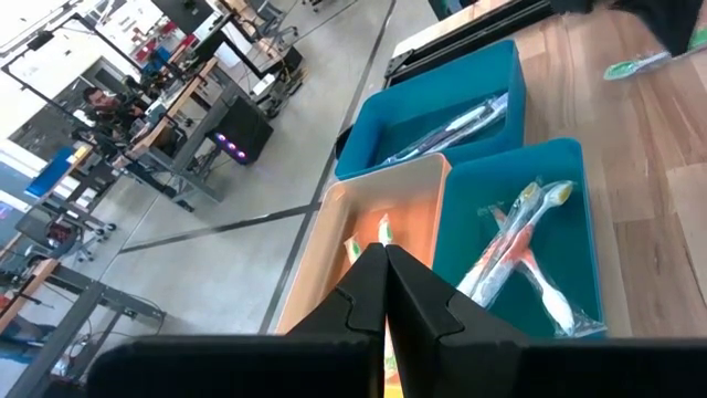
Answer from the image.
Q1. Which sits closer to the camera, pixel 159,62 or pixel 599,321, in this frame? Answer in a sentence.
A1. When pixel 159,62 and pixel 599,321 are compared by distance to the camera, the closer is pixel 599,321.

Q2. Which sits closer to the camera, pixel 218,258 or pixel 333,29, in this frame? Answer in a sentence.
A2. When pixel 218,258 and pixel 333,29 are compared by distance to the camera, the closer is pixel 218,258.

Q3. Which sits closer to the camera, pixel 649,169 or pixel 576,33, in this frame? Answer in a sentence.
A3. When pixel 649,169 and pixel 576,33 are compared by distance to the camera, the closer is pixel 649,169.

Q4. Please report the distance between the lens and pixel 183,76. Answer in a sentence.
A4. From where the picture was taken, pixel 183,76 is about 11.6 ft away.

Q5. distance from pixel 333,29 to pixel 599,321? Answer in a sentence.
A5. Taking depth into account, pixel 333,29 and pixel 599,321 are 16.5 ft apart.

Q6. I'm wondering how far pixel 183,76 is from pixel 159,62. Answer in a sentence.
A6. The real-world distance between pixel 159,62 and pixel 183,76 is approximately 1.2 ft.

